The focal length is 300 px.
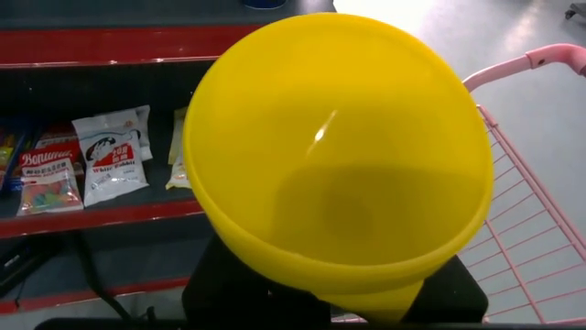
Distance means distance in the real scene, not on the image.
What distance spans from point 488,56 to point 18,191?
7.893 feet

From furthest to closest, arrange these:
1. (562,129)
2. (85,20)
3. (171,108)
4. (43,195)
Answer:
(562,129) > (171,108) > (43,195) > (85,20)

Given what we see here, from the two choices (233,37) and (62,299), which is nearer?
(233,37)

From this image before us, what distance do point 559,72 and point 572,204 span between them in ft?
3.268

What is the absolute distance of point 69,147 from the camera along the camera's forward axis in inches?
26.41

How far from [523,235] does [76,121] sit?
1.633 meters

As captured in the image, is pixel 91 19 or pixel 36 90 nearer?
pixel 91 19

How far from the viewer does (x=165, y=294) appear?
99.9 cm

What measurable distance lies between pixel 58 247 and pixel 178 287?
404mm

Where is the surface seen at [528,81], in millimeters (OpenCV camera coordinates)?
(1446, -510, 1816)

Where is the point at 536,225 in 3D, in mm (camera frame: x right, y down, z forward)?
(1055, 260, 1286)

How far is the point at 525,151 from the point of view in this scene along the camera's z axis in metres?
1.518

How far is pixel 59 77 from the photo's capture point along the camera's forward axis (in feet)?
2.241

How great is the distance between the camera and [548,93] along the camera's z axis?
5.775 ft

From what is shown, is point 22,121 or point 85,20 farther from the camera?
point 22,121

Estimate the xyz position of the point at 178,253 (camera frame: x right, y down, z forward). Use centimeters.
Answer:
(-35.5, 27.9, 95.4)

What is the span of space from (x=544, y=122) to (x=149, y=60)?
6.609 feet

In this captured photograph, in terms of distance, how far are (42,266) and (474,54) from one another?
245.4 centimetres

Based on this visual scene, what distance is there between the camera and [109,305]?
0.958 meters

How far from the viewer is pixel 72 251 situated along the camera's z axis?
965 millimetres

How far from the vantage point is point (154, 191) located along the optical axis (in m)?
0.665

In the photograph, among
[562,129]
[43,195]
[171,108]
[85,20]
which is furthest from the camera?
[562,129]

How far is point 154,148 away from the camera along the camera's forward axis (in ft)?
2.394
